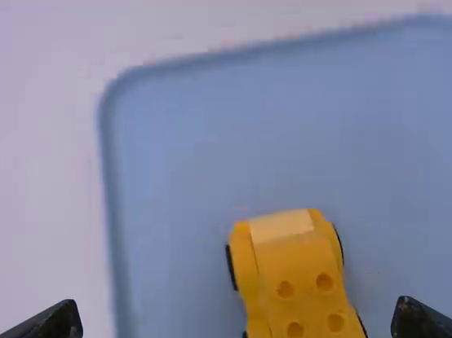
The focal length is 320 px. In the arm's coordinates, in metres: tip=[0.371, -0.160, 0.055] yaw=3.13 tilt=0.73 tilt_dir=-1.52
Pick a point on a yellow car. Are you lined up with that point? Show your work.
Yellow car: at (305, 281)
Going straight down, the gripper lands at: (244, 305)
Error right in the image ~ 0.027 m
Error up in the image ~ 0.011 m
Image right, in the arm's axes = (cos(yaw), sin(yaw)) = (cos(3.13), sin(3.13)) = (-1.000, 0.012)
Image up, in the arm's axes = (-sin(yaw), cos(yaw)) = (-0.012, -1.000)
Move = error right * image right + error up * image up = 0.027 * (-1.000, 0.012) + 0.011 * (-0.012, -1.000) = (-0.027, -0.011) m
Goal = tip + move = (0.371, -0.160) + (-0.027, -0.011) = (0.344, -0.171) m
Distance to move = sqrt((-0.027)**2 + (-0.011)**2) = 0.029 m
Lined up (within 0.02 m)? 0.029 >= 0.02, so no
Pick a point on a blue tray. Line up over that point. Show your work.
Blue tray: at (169, 170)
Going straight down, the gripper lands at: (244, 305)
Error right in the image ~ -0.049 m
Error up in the image ~ 0.082 m
Image right, in the arm's axes = (cos(yaw), sin(yaw)) = (cos(3.13), sin(3.13)) = (-1.000, 0.012)
Image up, in the arm's axes = (-sin(yaw), cos(yaw)) = (-0.012, -1.000)
Move = error right * image right + error up * image up = -0.049 * (-1.000, 0.012) + 0.082 * (-0.012, -1.000) = (0.048, -0.083) m
Goal = tip + move = (0.371, -0.160) + (0.048, -0.083) = (0.419, -0.243) m
Distance to move = sqrt(0.048**2 + (-0.083)**2) = 0.096 m
Already lined up (within 0.02 m)? 0.096 >= 0.02, so no
